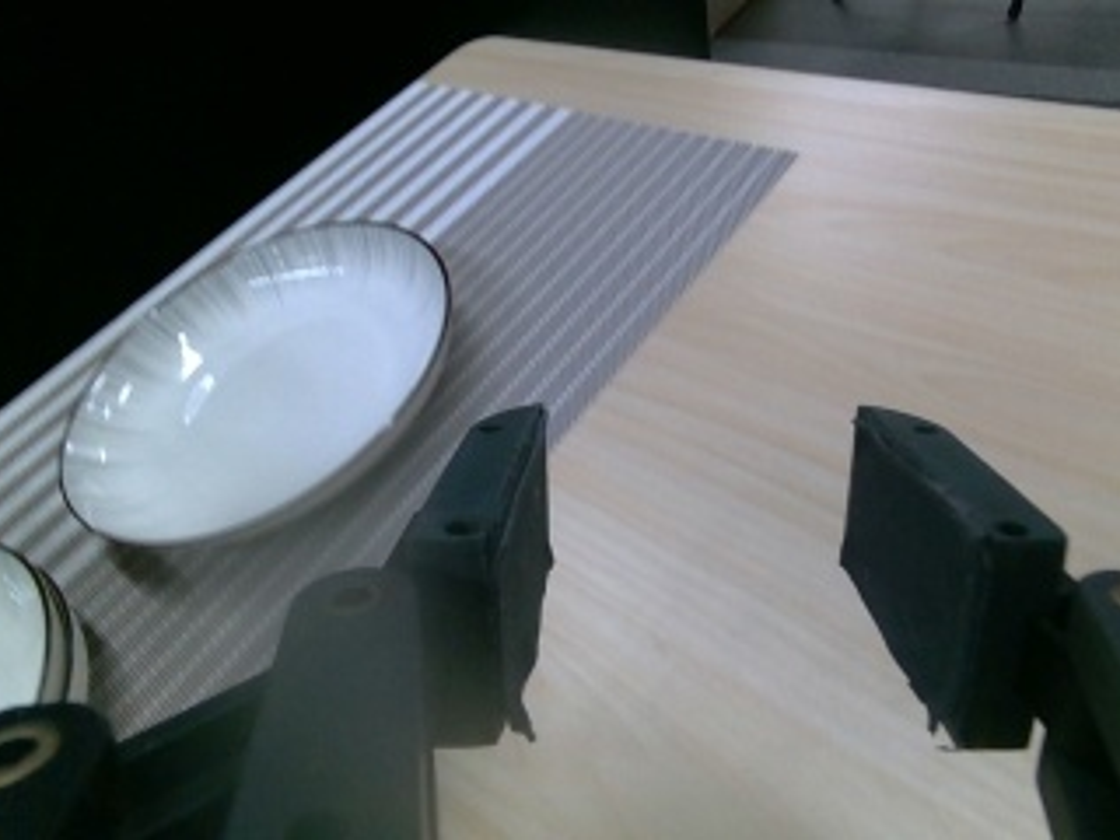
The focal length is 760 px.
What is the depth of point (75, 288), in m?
1.114
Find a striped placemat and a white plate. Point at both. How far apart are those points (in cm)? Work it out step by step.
Striped placemat: pixel (579, 208), depth ≈ 39.2 cm
White plate: pixel (264, 383), depth ≈ 36.5 cm
Difference across the image ≈ 17.6 cm
Depth difference = 39.2 - 36.5 = 2.7 cm
Distance = √(difference across the image² + depth difference²) = √(17.6² + 2.7²) = 17.8 cm
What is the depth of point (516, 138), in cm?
45.2
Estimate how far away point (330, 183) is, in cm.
47.4
